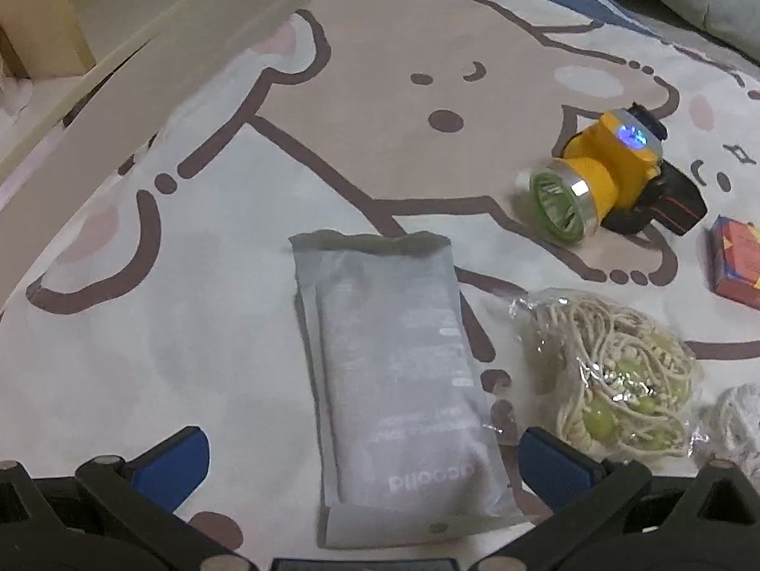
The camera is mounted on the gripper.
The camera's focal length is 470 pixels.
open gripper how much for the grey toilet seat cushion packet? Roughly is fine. 7 cm.
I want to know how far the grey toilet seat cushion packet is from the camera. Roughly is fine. 18 cm.
